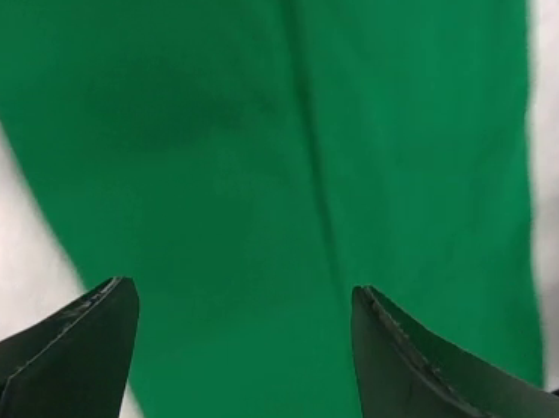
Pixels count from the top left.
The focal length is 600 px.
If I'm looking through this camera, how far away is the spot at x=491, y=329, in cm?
About 33.3 centimetres.
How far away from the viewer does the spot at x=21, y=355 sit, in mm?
About 93 millimetres.
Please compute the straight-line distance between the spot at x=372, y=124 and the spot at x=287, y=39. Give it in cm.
About 5.4 centimetres.
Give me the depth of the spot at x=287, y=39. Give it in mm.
About 236 millimetres.
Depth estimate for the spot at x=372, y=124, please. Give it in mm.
About 263 millimetres.
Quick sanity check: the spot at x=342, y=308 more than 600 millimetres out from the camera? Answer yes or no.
No.
